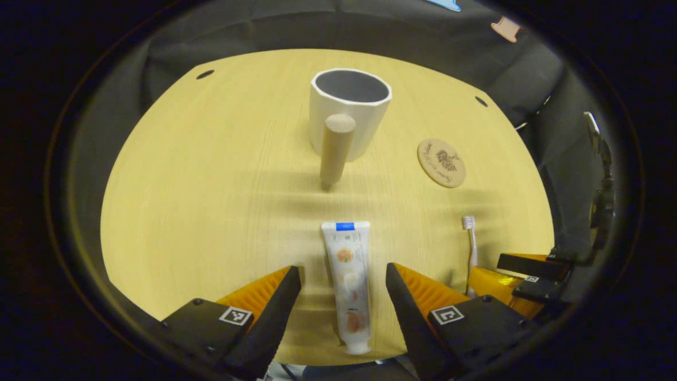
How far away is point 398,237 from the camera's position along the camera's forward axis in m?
0.207

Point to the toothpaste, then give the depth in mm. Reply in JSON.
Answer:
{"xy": [349, 284], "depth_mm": 162}

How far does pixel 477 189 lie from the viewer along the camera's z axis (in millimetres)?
256

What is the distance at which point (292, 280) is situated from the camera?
127mm

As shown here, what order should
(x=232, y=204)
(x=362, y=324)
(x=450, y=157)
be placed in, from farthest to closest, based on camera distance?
(x=450, y=157) > (x=232, y=204) > (x=362, y=324)

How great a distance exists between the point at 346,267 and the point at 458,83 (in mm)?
737

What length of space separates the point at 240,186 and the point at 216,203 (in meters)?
0.041

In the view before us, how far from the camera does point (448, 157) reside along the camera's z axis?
0.886ft

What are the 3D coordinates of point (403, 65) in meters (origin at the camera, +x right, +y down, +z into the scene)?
(0.196, -0.441, 0.418)

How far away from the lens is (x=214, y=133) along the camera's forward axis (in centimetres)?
23.4

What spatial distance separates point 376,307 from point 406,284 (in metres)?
0.100

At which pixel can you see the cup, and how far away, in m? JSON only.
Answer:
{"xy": [350, 111], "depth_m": 0.163}

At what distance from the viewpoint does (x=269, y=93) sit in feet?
0.918

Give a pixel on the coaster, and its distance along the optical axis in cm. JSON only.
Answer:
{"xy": [442, 163], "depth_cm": 26.1}

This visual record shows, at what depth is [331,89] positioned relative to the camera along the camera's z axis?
20.7 centimetres

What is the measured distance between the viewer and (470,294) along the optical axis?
0.172 metres

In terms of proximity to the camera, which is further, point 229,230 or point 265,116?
point 265,116

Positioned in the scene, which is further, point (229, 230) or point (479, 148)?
point (479, 148)

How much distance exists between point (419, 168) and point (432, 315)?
233 millimetres

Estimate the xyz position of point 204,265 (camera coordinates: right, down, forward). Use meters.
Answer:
(-0.162, 0.100, 0.160)

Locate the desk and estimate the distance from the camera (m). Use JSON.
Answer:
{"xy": [206, 183], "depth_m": 0.201}
